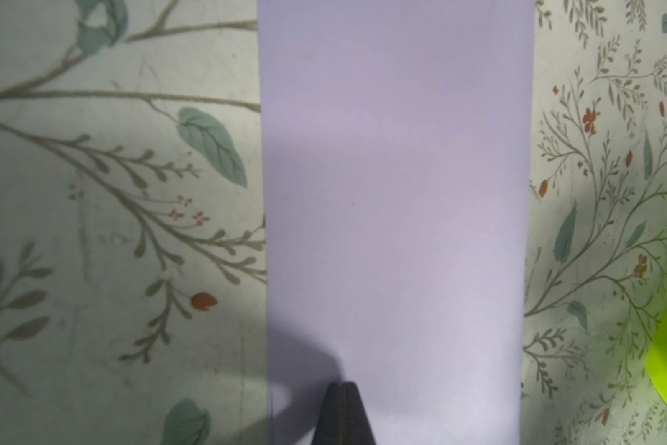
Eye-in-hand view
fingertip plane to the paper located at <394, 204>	3 cm.
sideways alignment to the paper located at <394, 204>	2 cm to the right.
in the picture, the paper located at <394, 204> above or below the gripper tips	Above.
